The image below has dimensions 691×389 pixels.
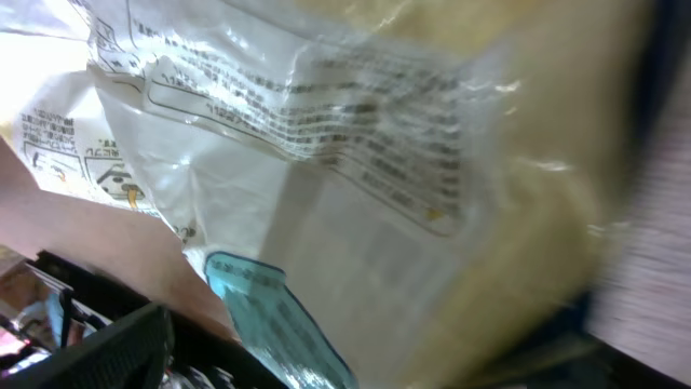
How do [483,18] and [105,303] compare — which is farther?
[105,303]

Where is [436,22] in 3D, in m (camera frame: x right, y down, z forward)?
(0.020, -0.037, 0.075)

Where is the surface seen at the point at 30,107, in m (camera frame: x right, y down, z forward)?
(-0.111, -0.030, 0.124)

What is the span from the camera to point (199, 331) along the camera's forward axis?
0.31m

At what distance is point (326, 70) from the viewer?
0.286 ft

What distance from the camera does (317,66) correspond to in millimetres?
87

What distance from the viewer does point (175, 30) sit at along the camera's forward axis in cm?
9.4

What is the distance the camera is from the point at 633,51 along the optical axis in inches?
2.50

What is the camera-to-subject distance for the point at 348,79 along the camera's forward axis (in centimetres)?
8.6

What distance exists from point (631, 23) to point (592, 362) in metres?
0.06

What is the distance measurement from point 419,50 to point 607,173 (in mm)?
51

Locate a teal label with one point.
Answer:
[271, 308]

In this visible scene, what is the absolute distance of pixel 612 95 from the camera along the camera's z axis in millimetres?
70

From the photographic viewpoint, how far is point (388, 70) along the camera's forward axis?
0.08 meters

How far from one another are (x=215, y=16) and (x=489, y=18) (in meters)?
0.07

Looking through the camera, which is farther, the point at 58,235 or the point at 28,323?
the point at 28,323
